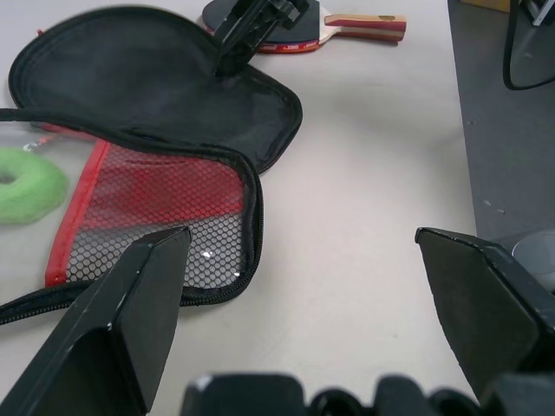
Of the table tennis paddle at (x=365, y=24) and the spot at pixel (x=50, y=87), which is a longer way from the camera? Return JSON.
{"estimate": "table tennis paddle at (x=365, y=24)"}
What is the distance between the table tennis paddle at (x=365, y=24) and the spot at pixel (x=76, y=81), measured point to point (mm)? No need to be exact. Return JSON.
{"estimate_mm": 288}
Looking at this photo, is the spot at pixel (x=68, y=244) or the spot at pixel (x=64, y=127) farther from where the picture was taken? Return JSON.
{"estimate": "spot at pixel (x=64, y=127)"}
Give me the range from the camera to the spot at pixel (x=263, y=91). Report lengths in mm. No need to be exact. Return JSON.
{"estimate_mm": 299}
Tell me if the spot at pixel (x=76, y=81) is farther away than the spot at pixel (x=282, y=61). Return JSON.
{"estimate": false}
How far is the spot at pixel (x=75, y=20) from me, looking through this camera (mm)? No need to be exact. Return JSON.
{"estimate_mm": 299}
